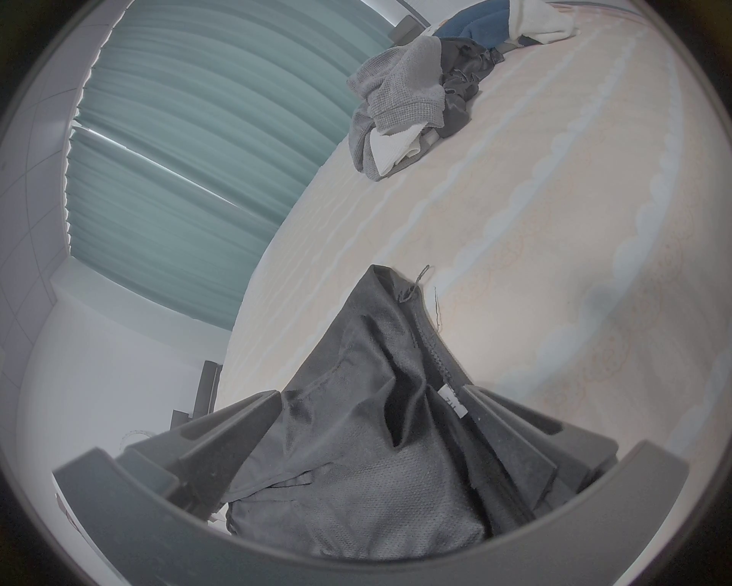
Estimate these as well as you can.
Is the camera closer to pixel <281, 201> than to pixel <403, 222>?
=> No.
So is pixel <262, 147> further from the camera than 80 centimetres, would you say?
=> Yes.
What's the z-distance of pixel <275, 133> from the camera, in cm?
=> 102.1
Quick one: pixel <386, 305> or pixel <251, 235>, which is farther out from the camera?
=> pixel <251, 235>
Is pixel <296, 171> less than 75 centimetres out from the lens?
=> No.
